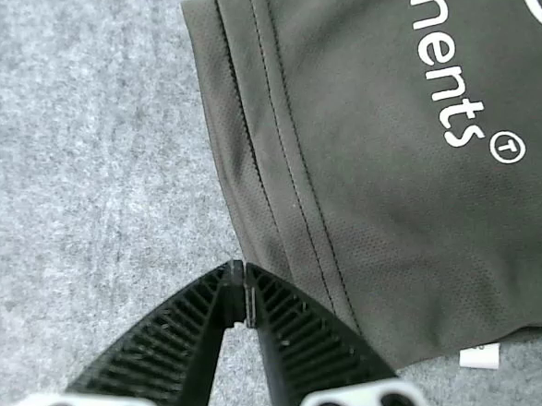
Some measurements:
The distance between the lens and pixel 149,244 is 16.5 cm.
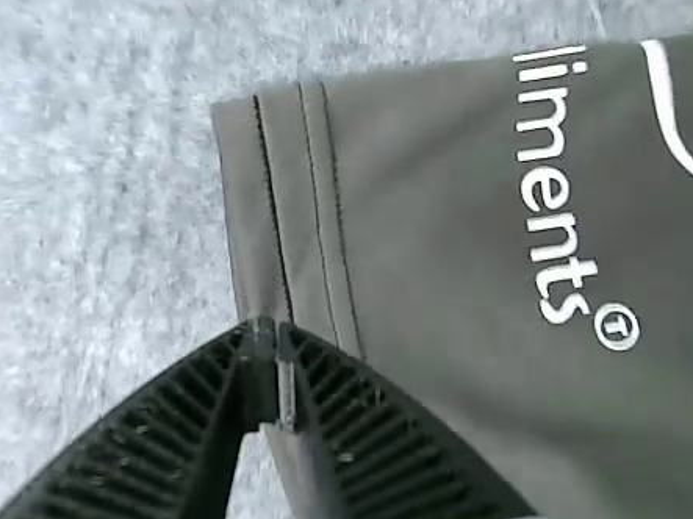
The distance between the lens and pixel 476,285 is 19.8 cm.
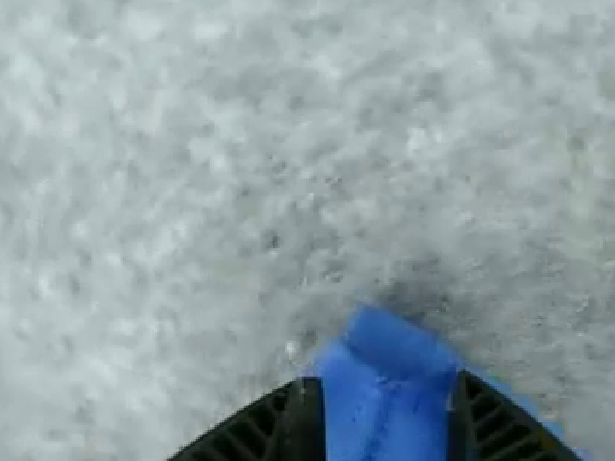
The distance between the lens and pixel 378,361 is 13.7 cm.
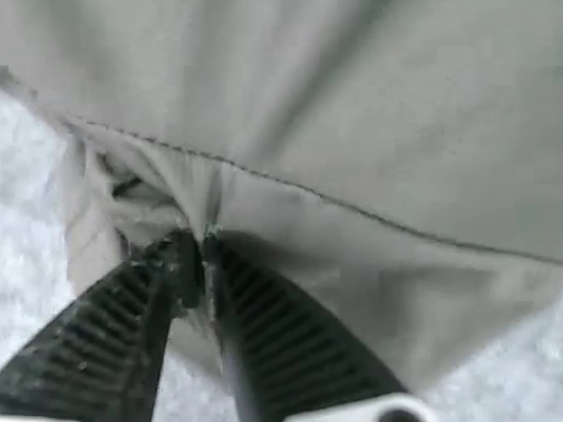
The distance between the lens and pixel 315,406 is 8.6 cm.
